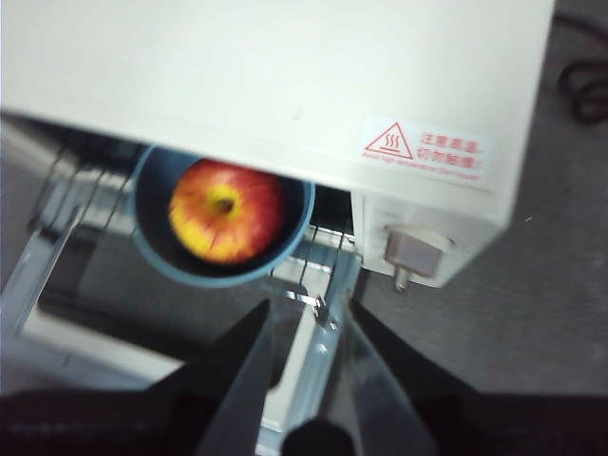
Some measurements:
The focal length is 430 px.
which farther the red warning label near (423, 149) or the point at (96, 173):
the point at (96, 173)
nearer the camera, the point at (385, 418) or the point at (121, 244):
the point at (385, 418)
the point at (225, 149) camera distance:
19.7 centimetres
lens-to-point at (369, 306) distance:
37.5 centimetres
